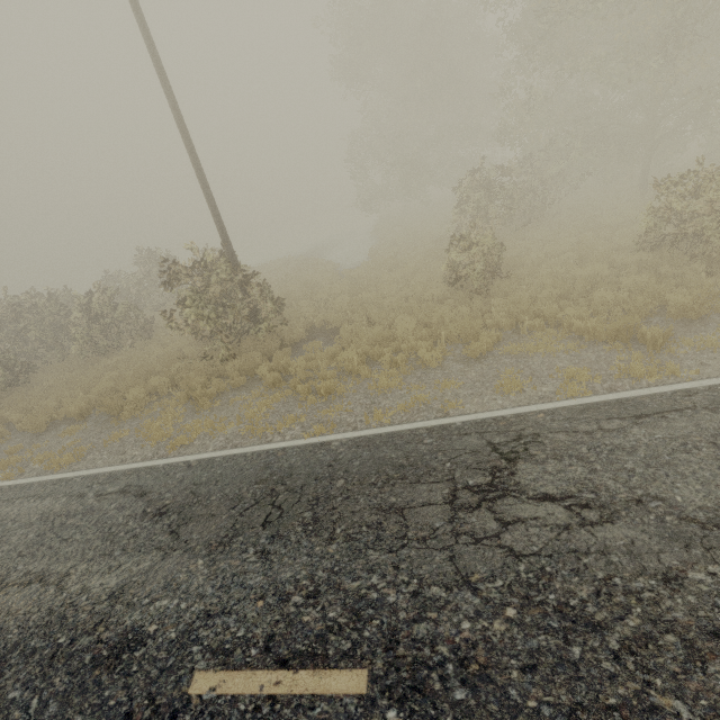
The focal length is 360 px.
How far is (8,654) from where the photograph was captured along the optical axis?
14.0 ft

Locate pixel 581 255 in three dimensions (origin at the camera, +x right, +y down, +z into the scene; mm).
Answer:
(7230, -3403, 11773)

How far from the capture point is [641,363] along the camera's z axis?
633 centimetres

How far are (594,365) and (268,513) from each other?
6355 millimetres

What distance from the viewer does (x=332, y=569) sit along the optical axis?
4.20 meters

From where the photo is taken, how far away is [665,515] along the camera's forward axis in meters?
3.80

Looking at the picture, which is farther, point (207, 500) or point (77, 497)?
point (77, 497)

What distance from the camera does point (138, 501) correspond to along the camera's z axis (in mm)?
6273

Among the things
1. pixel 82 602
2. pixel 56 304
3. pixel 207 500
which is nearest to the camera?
pixel 82 602

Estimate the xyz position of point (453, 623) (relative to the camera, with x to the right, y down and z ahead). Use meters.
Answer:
(0.89, 2.49, 3.40)

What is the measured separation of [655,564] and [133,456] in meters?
9.10

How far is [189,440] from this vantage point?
790 centimetres

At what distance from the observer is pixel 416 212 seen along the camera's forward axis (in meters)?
31.2

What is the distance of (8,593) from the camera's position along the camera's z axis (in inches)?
201

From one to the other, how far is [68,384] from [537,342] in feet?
50.6

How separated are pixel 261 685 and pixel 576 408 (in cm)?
540

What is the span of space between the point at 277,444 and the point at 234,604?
2.96 metres

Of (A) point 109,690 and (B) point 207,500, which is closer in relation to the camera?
(A) point 109,690

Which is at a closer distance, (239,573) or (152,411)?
(239,573)

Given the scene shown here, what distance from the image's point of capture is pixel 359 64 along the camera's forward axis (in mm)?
27141

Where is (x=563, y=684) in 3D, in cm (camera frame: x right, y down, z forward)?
(161, 257, 285)

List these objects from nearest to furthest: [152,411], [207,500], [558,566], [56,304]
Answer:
[558,566], [207,500], [152,411], [56,304]
